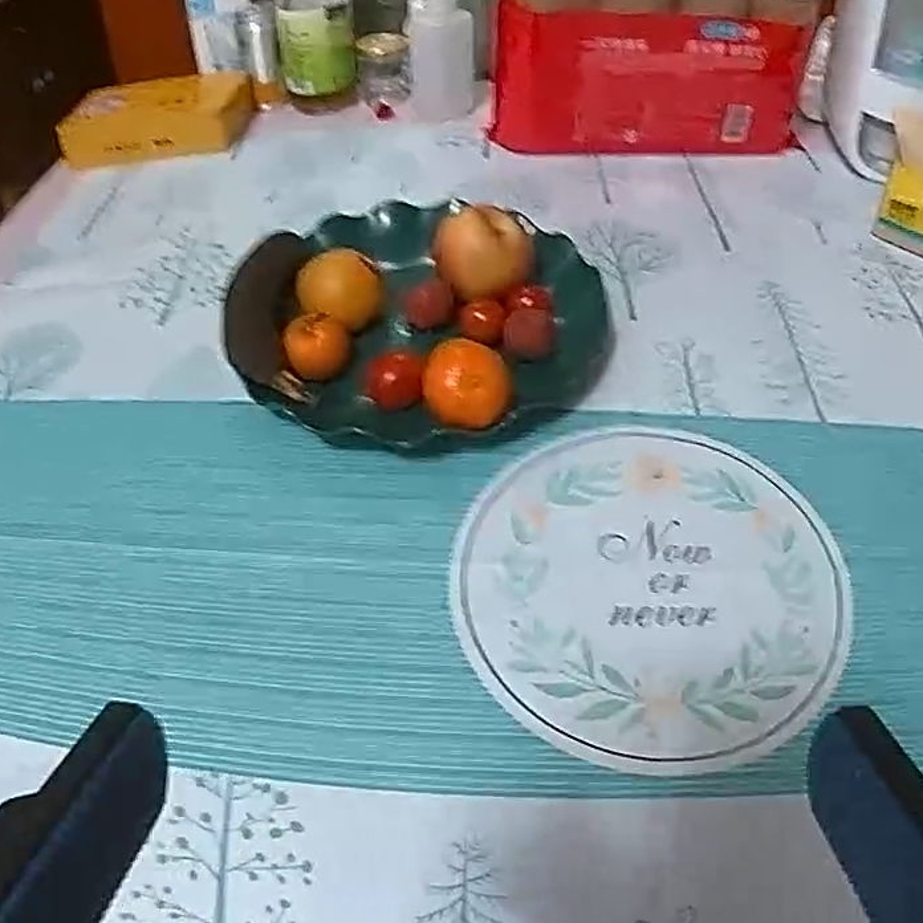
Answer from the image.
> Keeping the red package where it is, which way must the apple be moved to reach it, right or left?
right
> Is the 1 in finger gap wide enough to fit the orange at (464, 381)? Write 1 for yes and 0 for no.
0
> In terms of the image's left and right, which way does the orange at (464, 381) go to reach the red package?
right
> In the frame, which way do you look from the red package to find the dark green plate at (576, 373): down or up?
down
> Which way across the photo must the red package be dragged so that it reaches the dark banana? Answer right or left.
left
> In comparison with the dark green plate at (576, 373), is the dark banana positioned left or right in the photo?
left
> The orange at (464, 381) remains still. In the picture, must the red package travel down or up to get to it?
down
